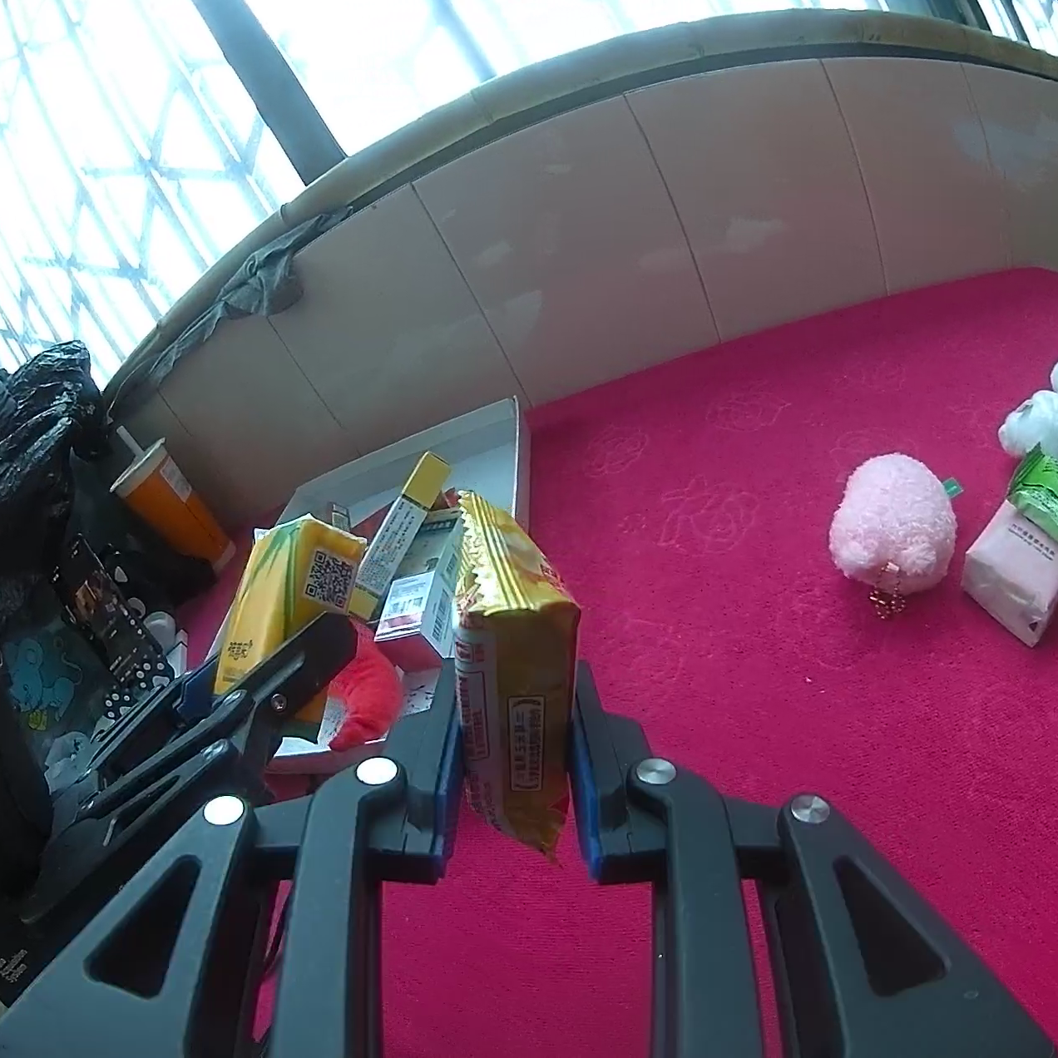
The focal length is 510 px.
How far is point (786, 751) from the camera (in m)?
0.173
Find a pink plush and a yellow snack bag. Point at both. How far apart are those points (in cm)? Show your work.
Pink plush: at (892, 531), depth: about 17.2 cm
Yellow snack bag: at (518, 660), depth: about 8.3 cm
Gap across the image: about 15.9 cm
Depth gap = 17.2 - 8.3 = 8.9 cm
Straight-line distance = sqrt(gap across the image^2 + depth gap^2) = sqrt(15.9^2 + 8.9^2) = 18.2 cm
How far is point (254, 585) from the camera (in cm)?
16.4
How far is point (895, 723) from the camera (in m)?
0.155
